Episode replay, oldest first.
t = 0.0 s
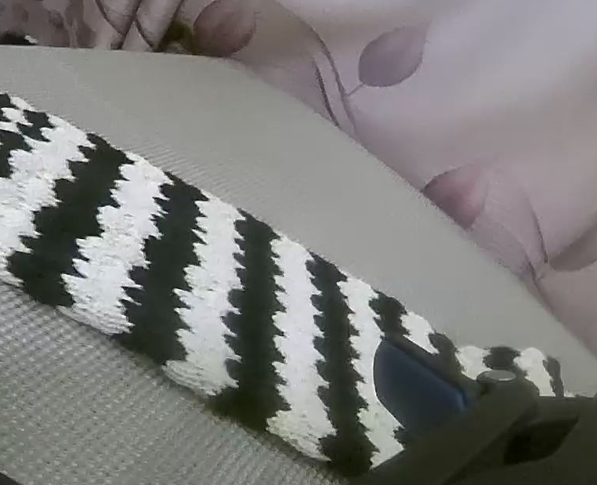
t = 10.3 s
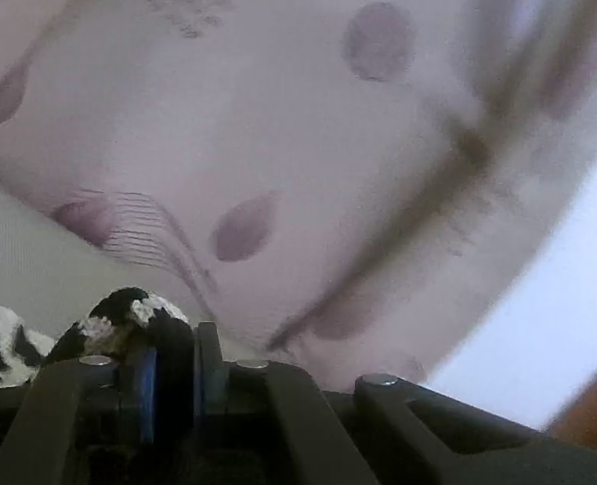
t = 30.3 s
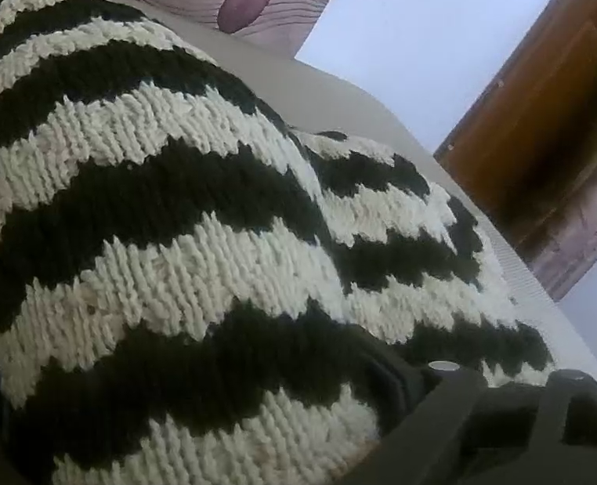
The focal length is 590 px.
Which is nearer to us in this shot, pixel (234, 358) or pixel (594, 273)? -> Pixel (234, 358).
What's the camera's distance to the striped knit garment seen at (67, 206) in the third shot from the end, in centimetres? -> 20.0 centimeters.
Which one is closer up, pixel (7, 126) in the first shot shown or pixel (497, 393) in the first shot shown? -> Pixel (497, 393) in the first shot shown.
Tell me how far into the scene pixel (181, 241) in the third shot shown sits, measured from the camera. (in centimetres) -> 9.9 centimeters.
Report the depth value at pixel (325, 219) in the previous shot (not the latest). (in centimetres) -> 61.5 centimeters.
